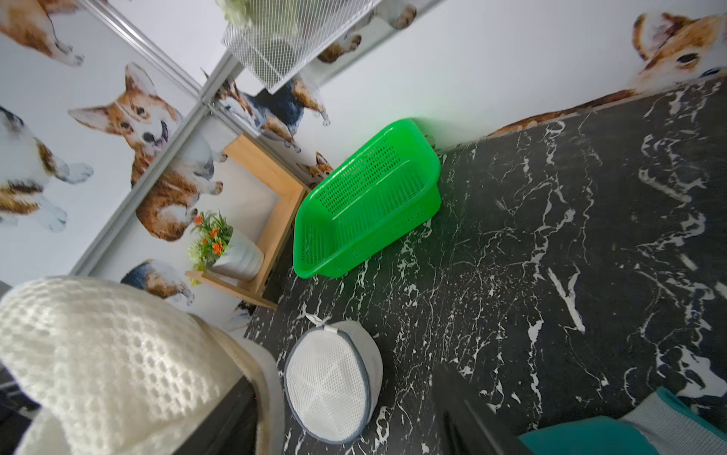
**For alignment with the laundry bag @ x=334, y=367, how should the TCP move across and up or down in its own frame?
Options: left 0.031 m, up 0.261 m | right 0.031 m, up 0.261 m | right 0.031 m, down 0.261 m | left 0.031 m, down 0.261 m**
left 0.031 m, down 0.261 m

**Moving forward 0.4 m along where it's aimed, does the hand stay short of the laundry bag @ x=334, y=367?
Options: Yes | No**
No

